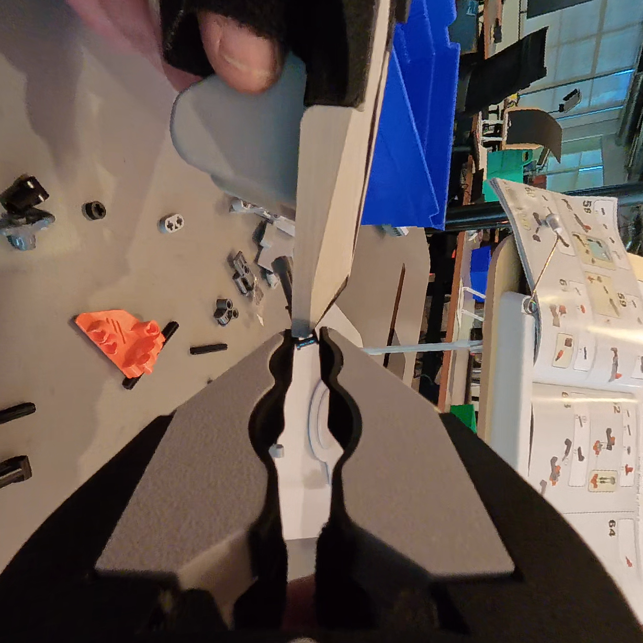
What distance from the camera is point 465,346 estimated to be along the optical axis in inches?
13.72

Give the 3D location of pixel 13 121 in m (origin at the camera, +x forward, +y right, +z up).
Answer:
(0.164, -0.115, 0.072)

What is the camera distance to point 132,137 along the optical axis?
0.215 meters

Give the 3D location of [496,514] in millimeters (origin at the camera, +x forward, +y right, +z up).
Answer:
(70, 30, -34)

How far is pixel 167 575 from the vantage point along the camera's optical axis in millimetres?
57

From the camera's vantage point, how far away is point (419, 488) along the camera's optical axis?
0.243 ft

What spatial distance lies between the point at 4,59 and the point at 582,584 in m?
0.228

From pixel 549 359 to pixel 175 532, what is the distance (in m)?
0.304

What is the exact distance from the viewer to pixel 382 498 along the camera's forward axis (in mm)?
72

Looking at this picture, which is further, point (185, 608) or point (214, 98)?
point (214, 98)

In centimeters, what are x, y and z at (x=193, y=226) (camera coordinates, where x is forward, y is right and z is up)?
(25.2, -7.5, 5.2)

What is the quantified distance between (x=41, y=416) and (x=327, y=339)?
0.412 ft

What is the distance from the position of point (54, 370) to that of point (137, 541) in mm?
135

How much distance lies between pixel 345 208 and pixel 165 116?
16.1 centimetres

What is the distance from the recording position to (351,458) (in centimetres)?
8.0

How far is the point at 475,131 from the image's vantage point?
2700mm

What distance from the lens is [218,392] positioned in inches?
3.89

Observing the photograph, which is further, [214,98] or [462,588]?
[214,98]

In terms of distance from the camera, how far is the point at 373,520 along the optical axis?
0.068 metres

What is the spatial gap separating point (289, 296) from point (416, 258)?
0.647 meters
